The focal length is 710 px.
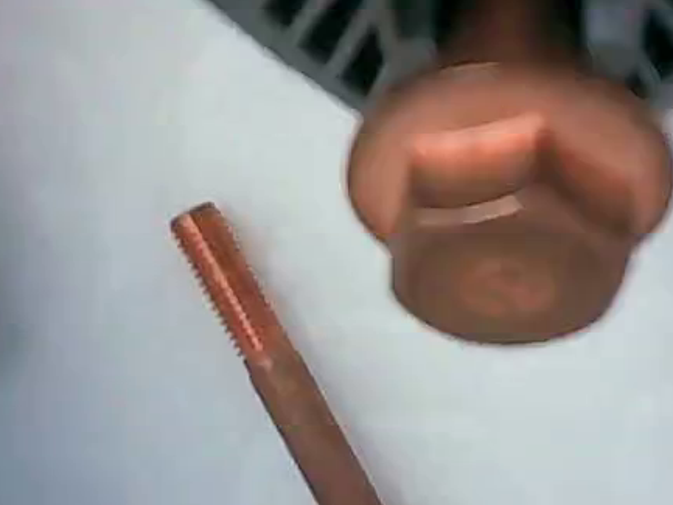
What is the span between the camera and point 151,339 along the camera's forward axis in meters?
0.24

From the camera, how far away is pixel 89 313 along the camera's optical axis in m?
0.24

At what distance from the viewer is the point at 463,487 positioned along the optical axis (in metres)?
0.24

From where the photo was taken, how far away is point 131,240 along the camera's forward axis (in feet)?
0.80

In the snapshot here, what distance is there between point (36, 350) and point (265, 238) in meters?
0.09

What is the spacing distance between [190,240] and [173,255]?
16 millimetres

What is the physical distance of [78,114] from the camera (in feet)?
0.82

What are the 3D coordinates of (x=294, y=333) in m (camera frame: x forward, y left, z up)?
(0.244, 0.015, -0.028)

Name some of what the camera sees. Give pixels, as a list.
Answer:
- held bolt (515,205)

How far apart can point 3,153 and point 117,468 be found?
0.383ft

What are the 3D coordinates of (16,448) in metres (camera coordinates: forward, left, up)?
(0.234, 0.108, -0.066)

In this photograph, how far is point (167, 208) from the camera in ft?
0.81

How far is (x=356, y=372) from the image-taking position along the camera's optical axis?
0.24 m

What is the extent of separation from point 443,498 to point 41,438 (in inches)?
5.43

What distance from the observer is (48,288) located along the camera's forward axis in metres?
0.24
